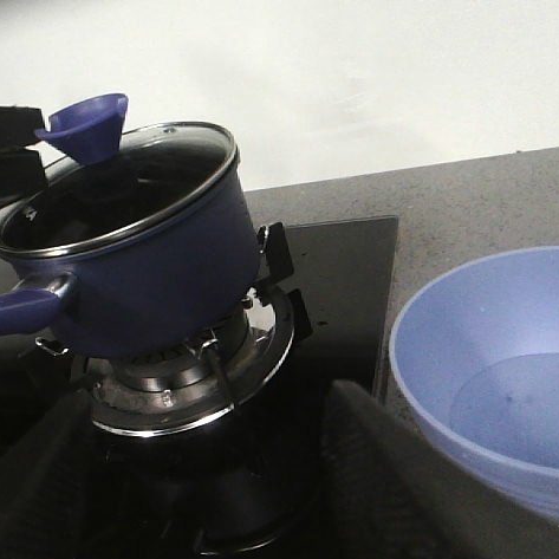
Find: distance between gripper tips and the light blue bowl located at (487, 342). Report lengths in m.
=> My estimate: 0.249 m.
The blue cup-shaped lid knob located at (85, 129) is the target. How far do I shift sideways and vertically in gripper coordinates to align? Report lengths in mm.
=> It's 73 mm to the left and 27 mm up in the gripper's frame.
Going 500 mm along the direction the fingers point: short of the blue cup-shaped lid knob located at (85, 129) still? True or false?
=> false
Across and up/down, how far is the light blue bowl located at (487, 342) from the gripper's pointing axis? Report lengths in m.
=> The in-plane displacement from the gripper axis to the light blue bowl located at (487, 342) amounts to 0.152 m to the right and 0.076 m down.
